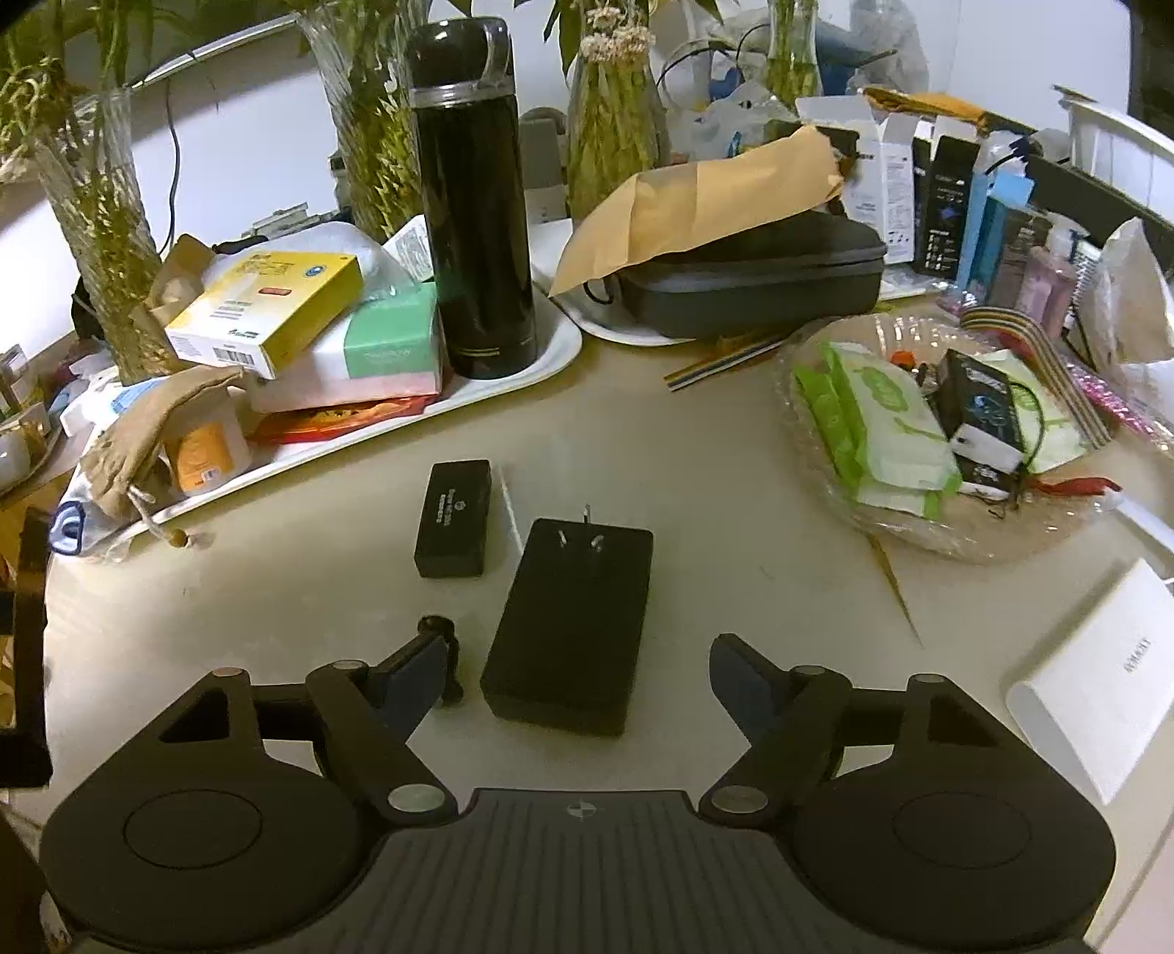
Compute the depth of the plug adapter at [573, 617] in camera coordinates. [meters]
Depth: 0.210m.

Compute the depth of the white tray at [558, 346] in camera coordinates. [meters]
Depth: 0.379m.

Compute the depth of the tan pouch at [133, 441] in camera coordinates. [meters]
Depth: 0.243m.

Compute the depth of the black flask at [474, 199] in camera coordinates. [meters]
Depth: 0.283m.

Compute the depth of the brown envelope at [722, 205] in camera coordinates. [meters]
Depth: 0.298m.

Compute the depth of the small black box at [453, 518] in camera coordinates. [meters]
Depth: 0.265m.

